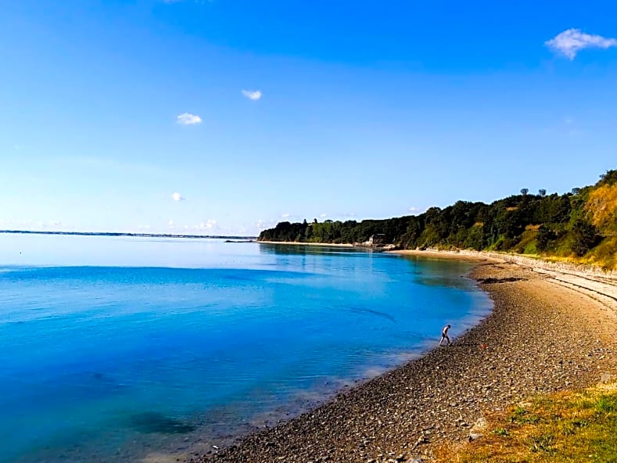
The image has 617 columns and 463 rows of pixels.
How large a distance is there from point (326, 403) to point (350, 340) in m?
12.0

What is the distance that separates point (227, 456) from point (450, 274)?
70758 millimetres

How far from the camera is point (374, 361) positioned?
23.3 m

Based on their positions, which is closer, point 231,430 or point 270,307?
point 231,430

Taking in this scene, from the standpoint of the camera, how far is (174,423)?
613 inches

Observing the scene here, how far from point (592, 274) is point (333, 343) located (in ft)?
148

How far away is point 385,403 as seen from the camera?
16.3 metres

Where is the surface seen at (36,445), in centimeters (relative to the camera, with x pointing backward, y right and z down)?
(-1435, -878, 692)

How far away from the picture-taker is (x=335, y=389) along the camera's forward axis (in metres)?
18.7

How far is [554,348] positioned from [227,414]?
17.1 metres

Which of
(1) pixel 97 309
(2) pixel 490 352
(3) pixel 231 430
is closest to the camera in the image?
(3) pixel 231 430

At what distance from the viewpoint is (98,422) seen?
15.9 meters

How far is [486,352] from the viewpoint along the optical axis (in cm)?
2296

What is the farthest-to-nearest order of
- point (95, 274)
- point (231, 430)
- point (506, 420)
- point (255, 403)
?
point (95, 274) > point (255, 403) > point (231, 430) > point (506, 420)

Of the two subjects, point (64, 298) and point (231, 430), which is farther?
point (64, 298)

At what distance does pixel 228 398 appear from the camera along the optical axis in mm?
18131

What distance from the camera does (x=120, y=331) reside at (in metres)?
31.9

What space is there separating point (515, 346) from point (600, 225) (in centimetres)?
6293

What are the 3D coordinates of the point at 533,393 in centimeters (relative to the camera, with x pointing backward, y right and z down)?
(-1518, 805, 580)

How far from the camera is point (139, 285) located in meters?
60.1

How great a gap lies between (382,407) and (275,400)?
448 centimetres

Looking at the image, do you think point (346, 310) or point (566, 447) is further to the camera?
point (346, 310)

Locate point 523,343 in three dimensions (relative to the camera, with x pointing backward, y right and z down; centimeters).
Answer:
(-2414, 1223, 639)
